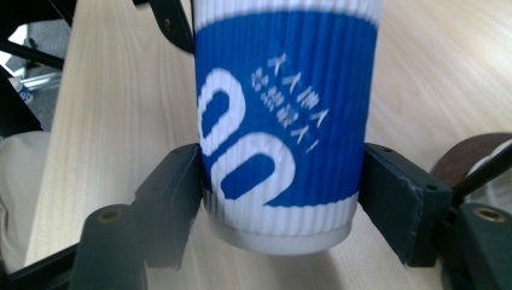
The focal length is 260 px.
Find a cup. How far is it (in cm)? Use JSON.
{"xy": [285, 51], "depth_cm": 5.9}
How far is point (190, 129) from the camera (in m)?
0.179
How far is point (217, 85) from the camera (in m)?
0.075
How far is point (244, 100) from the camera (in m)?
0.071
